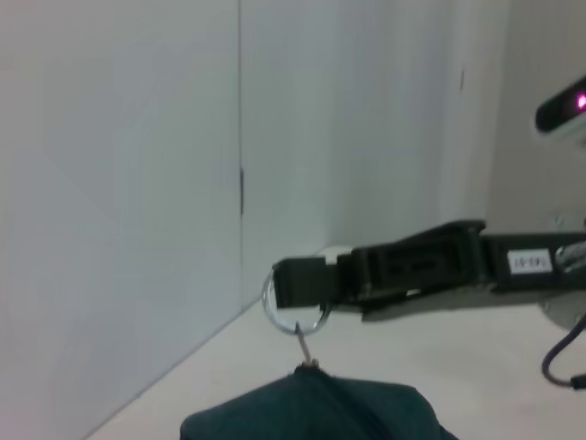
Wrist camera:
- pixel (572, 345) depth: 27.1 in
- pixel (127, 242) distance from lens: 20.9 in
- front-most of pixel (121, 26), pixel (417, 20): pixel (121, 26)
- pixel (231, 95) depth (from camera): 24.6 in
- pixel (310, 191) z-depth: 31.9 in
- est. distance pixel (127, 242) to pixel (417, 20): 25.4 in
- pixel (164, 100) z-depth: 21.3 in
